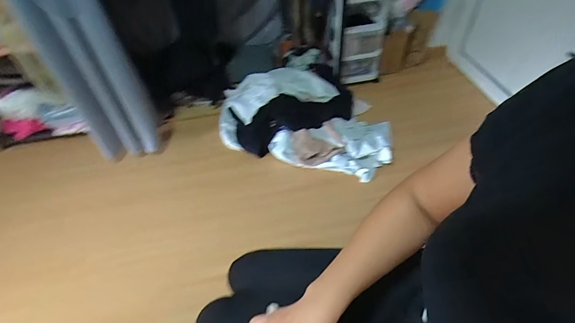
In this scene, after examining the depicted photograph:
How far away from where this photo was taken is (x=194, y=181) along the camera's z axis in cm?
139.1

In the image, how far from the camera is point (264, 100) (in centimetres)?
145.3

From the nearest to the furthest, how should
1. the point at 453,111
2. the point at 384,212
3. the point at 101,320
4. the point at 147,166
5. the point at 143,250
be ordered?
the point at 384,212 < the point at 101,320 < the point at 143,250 < the point at 147,166 < the point at 453,111

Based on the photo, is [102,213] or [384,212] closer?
[384,212]

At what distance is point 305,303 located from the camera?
1.315 ft

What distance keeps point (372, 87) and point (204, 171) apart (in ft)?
3.13

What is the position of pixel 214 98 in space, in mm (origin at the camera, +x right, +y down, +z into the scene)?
(-378, -323, 1594)

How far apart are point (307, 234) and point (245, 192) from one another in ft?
1.03

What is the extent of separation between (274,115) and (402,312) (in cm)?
108.1

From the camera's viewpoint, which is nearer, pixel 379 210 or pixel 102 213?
pixel 379 210

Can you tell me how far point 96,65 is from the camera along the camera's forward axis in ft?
3.99

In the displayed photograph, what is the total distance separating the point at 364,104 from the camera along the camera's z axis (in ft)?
5.20

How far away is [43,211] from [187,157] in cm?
61.2

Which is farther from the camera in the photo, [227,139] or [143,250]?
[227,139]

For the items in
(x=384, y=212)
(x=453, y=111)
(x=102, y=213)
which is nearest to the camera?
(x=384, y=212)

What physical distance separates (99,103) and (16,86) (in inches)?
20.12

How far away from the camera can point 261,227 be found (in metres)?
1.16

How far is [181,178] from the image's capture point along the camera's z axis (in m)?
1.42

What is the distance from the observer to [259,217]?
1.18 m

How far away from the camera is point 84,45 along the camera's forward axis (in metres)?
1.15

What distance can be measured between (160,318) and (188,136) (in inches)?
32.22

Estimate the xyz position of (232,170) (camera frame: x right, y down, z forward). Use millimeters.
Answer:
(-250, 40, 1406)

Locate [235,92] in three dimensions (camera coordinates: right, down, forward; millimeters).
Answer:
(-262, -346, 1544)
